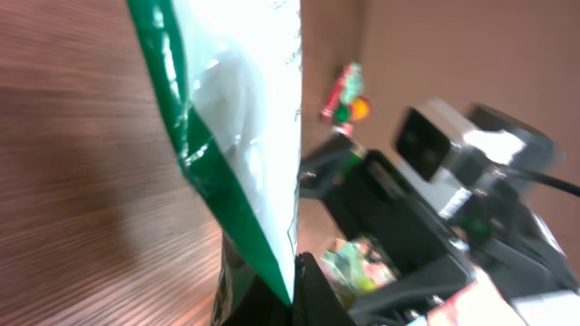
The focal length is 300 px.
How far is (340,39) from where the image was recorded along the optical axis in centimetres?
63.8

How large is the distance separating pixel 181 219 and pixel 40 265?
4.50 inches

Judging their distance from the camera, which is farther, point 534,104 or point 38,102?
point 534,104

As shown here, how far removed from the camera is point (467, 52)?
770mm

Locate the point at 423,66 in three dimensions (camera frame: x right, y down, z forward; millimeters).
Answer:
(368, -269, 810)

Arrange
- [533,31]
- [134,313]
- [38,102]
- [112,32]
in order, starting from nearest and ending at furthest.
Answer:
[38,102]
[112,32]
[134,313]
[533,31]

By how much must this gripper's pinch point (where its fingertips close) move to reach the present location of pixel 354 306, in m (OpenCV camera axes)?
(0.035, 0.041, 0.059)

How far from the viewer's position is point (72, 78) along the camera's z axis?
0.173m

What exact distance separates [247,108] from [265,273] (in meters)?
0.038

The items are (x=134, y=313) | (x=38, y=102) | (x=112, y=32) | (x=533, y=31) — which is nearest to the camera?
(x=38, y=102)

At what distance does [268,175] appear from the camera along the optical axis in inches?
2.78

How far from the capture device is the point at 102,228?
0.206 m

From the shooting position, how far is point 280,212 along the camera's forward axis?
0.236 ft

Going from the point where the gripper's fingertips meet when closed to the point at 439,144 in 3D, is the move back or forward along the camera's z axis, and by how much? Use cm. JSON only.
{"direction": "forward", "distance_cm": 8.5}

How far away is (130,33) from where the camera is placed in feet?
0.659

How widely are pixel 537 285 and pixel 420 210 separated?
0.134 m

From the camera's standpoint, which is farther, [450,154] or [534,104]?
[534,104]

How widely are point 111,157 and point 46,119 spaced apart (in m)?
0.047

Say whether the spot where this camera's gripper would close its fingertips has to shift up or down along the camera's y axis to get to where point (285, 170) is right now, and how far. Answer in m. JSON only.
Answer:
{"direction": "up", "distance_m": 0.032}

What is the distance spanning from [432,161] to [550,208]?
2.463ft

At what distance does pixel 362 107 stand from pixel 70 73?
1.988 ft

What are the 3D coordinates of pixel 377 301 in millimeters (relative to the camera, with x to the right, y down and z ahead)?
(47, 75, 159)

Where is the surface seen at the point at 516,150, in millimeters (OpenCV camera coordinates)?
(175, -10, 227)

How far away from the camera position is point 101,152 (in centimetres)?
19.6

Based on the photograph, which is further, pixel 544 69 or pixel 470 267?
pixel 544 69

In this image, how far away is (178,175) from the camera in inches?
10.42

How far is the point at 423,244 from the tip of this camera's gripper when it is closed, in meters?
0.139
